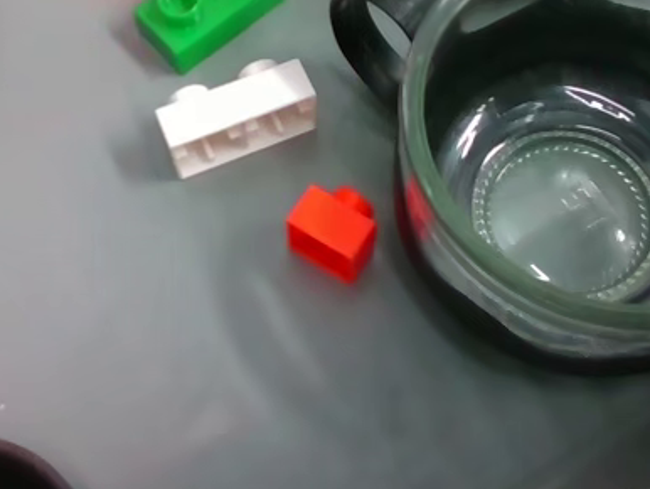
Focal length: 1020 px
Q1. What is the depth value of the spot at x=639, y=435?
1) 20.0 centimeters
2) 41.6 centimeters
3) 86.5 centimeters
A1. 1) 20.0 centimeters

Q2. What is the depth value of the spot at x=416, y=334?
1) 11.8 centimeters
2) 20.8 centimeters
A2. 2) 20.8 centimeters

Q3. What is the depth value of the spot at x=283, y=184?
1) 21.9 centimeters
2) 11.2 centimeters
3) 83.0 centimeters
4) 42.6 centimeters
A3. 1) 21.9 centimeters

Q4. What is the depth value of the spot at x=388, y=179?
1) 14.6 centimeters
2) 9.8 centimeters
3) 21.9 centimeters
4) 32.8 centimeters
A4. 3) 21.9 centimeters

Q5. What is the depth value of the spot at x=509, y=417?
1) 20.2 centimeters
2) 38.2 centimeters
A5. 1) 20.2 centimeters

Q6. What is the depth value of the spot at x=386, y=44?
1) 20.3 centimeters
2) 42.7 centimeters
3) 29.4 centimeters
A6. 1) 20.3 centimeters

